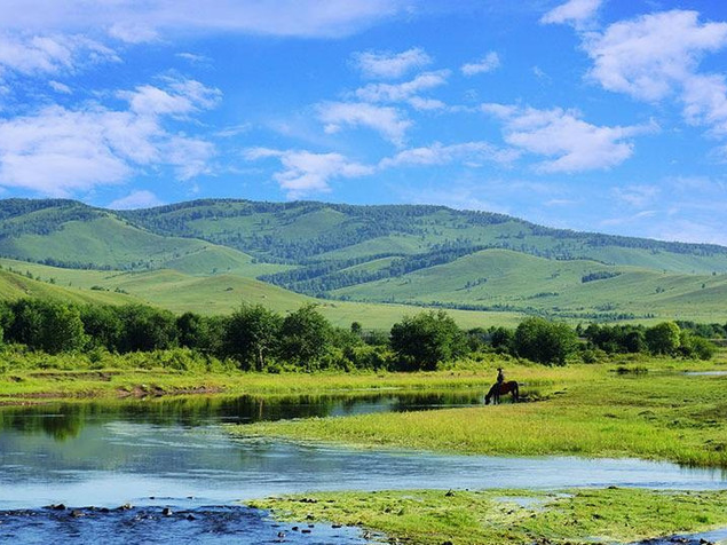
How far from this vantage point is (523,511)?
34.7 metres

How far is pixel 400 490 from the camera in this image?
3966cm

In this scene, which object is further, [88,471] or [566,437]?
[566,437]

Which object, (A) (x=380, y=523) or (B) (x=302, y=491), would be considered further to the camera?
(B) (x=302, y=491)

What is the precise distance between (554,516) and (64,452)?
31.0 metres

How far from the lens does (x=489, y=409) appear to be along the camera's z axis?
75902 mm

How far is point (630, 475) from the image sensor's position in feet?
147

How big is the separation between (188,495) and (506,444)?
21870 mm

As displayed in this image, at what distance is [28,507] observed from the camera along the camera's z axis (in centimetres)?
3594

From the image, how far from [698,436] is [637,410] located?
1576cm

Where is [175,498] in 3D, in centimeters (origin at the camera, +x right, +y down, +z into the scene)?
(-786, 947, 3884)

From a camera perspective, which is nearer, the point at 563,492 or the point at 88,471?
the point at 563,492

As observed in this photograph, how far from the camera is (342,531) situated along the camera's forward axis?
3195 cm

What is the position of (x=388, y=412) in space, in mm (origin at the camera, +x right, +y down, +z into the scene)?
(2060, 11535, 76955)

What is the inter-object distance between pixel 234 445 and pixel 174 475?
11872mm

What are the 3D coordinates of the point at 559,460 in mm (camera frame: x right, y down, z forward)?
(10423, 10044, 50268)

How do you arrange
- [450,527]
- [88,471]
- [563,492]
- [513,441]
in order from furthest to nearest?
[513,441]
[88,471]
[563,492]
[450,527]

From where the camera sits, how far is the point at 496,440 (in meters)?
56.5

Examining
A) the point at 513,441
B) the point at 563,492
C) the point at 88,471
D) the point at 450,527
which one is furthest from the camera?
the point at 513,441

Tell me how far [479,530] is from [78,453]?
29.2 m

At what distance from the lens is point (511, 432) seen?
194 ft

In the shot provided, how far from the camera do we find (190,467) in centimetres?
4824

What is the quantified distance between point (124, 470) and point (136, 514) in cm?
1339
